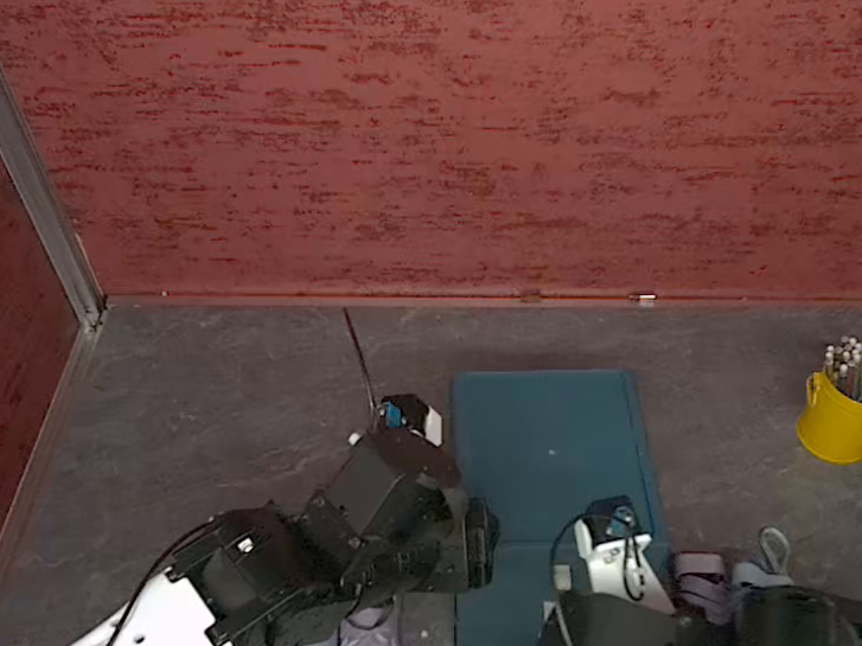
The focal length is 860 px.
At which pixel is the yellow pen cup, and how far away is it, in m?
(837, 428), 1.032 m
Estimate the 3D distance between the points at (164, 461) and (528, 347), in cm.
50.1
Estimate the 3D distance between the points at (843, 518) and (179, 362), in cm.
87.1
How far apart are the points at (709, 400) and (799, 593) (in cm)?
70.9
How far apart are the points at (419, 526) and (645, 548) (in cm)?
16.3
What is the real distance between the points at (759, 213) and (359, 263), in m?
0.551
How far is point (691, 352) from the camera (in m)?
1.185
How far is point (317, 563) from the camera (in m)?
0.527
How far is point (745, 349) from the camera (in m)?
1.185
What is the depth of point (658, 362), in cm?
118.2
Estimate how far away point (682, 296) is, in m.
1.269
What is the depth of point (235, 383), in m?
1.147
